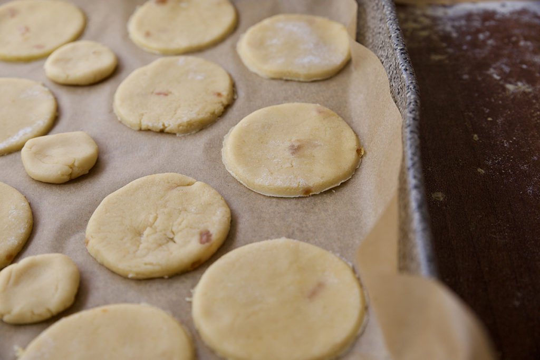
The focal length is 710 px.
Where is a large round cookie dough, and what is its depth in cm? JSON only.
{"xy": [157, 226], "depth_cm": 34.0}
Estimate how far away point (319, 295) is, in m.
0.311
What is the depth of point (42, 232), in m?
0.348
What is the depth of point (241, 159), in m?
0.365
